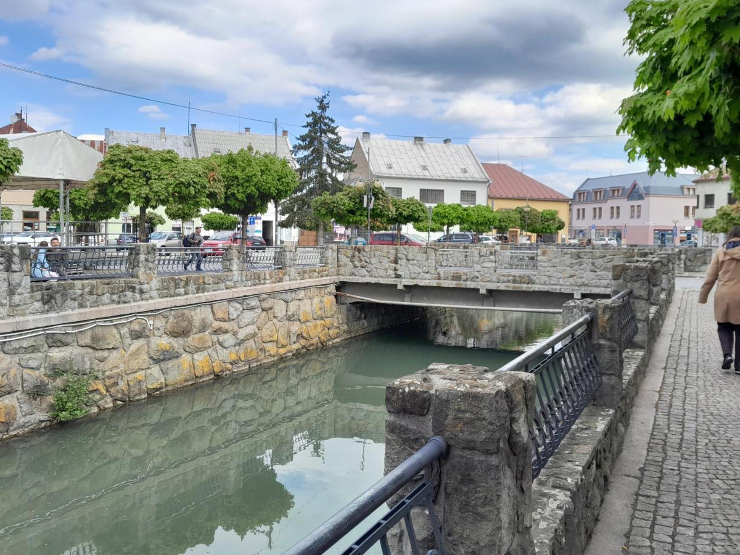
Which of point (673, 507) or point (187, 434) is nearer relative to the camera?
point (673, 507)

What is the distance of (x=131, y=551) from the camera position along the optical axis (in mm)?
7716

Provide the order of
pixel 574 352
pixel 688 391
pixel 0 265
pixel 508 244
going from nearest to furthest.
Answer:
pixel 574 352
pixel 688 391
pixel 0 265
pixel 508 244

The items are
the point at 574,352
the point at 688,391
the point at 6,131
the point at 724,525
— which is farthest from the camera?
the point at 6,131

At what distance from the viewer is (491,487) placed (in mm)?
2204

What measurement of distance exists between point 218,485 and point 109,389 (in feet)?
12.8

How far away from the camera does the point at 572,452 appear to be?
415 centimetres

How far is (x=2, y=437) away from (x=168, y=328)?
14.5ft

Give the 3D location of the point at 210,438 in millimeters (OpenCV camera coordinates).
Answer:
(-2945, 2973, 11893)

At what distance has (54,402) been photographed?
37.0ft

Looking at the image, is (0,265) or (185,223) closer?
(0,265)

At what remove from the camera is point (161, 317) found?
14.1 metres

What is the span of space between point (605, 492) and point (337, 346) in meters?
16.4

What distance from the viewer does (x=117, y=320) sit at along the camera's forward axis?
12.8 m

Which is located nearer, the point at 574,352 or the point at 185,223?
the point at 574,352

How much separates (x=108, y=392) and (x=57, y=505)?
3.72 metres

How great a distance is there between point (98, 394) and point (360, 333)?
11380 millimetres

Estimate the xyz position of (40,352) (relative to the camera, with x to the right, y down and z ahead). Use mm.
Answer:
(-5766, 1305, 11189)

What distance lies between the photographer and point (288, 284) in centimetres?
1858

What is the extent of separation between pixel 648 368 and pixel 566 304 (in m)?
2.30

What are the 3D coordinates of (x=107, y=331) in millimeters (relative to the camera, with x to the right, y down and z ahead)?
(-5151, 1052, 12582)

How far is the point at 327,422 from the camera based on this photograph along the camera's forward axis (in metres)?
13.5

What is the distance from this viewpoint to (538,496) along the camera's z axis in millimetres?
3437
